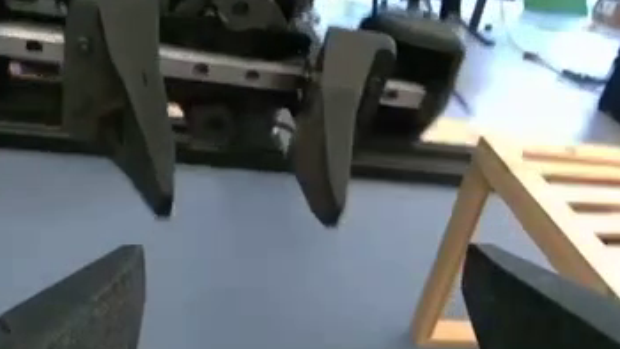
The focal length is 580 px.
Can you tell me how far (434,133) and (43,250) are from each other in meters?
0.47

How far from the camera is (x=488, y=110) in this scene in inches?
113.90

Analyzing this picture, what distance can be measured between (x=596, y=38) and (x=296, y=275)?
14.570 ft

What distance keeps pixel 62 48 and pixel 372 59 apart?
4.37 inches

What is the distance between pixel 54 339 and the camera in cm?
6.7

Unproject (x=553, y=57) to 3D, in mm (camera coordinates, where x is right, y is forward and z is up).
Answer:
(1522, 3742, 737)

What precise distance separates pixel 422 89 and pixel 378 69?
0.109 ft

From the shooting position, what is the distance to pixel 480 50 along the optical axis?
3848 millimetres

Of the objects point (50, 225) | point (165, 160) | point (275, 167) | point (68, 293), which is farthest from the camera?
point (275, 167)

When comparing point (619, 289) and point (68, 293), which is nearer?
point (68, 293)

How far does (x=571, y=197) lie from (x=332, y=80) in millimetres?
176

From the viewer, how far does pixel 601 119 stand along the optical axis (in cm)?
309.5

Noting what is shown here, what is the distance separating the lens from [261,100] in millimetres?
230

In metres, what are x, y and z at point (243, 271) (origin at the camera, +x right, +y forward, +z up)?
(-0.054, 0.458, -0.078)

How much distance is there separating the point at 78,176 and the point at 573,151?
1.335 ft

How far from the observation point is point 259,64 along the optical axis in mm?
219

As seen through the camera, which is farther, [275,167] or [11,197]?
[275,167]

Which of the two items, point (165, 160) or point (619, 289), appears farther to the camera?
point (619, 289)

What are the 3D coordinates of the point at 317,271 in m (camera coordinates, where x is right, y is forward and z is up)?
(0.005, 0.477, -0.080)

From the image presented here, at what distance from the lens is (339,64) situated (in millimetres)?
201

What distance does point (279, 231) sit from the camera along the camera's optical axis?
514 millimetres

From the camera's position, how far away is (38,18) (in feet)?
0.65

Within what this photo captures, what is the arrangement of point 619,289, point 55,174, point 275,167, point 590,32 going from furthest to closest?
point 590,32 > point 275,167 > point 55,174 > point 619,289
